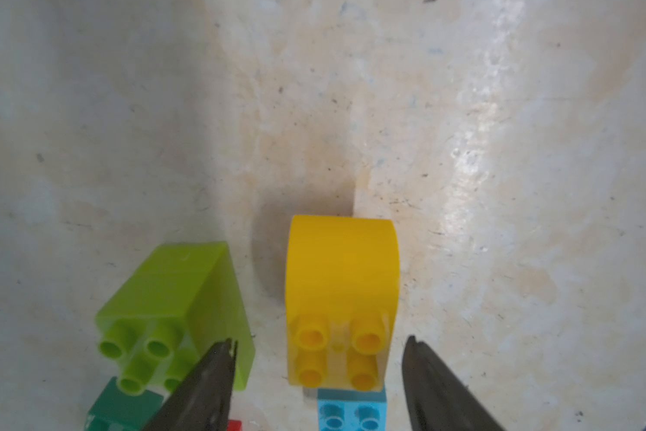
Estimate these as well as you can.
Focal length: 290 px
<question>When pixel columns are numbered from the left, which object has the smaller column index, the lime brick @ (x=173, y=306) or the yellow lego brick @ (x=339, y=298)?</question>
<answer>The lime brick</answer>
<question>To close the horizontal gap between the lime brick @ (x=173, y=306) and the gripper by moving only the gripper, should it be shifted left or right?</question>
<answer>Left</answer>
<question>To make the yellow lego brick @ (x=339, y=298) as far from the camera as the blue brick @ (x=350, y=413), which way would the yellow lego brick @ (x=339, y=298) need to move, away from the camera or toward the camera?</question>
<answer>Away from the camera</answer>
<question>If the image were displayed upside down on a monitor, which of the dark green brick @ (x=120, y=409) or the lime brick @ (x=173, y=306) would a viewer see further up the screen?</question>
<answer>The dark green brick</answer>
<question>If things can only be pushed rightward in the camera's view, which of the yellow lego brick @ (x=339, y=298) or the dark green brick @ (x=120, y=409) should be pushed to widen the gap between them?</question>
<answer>The yellow lego brick</answer>
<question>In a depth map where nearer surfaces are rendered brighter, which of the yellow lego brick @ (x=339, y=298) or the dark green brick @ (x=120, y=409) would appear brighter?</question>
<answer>The yellow lego brick</answer>
